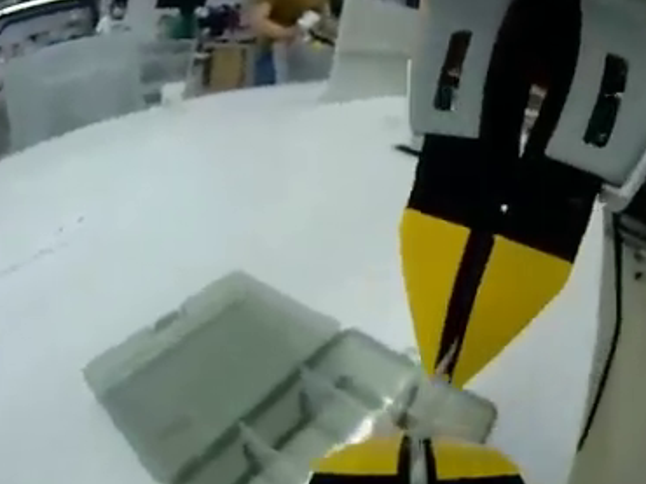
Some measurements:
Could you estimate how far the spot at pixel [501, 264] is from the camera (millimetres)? approx. 83 millimetres
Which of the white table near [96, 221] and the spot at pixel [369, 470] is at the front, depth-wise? the spot at pixel [369, 470]
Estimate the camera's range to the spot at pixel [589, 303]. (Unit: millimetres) approx. 362 millimetres
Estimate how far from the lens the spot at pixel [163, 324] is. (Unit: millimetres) approx. 266 millimetres
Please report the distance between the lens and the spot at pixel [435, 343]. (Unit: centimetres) approx. 9.8 centimetres
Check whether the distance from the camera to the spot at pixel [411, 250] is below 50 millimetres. no
